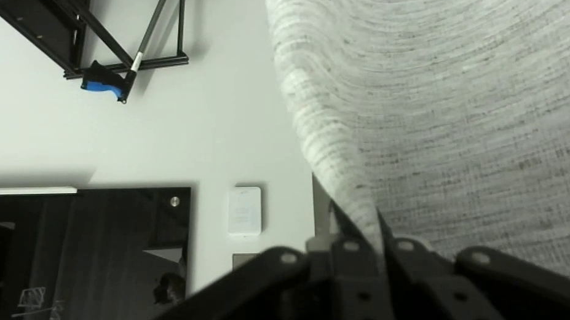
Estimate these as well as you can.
> Guess how far point [230, 161] is from the lens. In m, please. Leave out the unit.
1.204
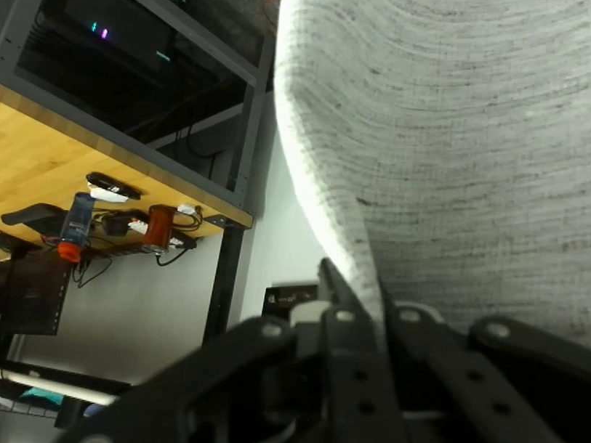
> Guess how far the wooden desk @ [18, 144] is from the lens. In m, please. Leave out the unit.
1.580
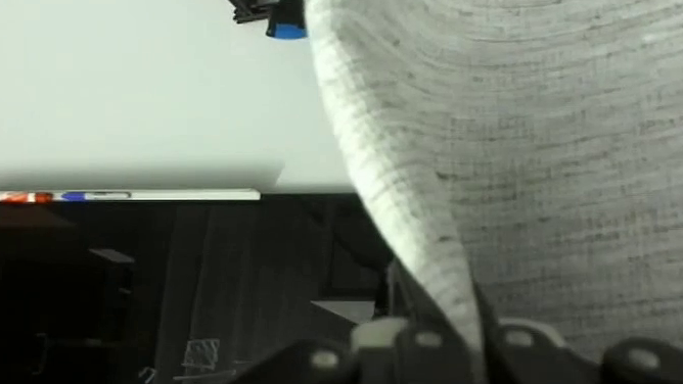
> Guess how far point [293, 112] is from the lens. In m, please. Leave out the unit.
1.346
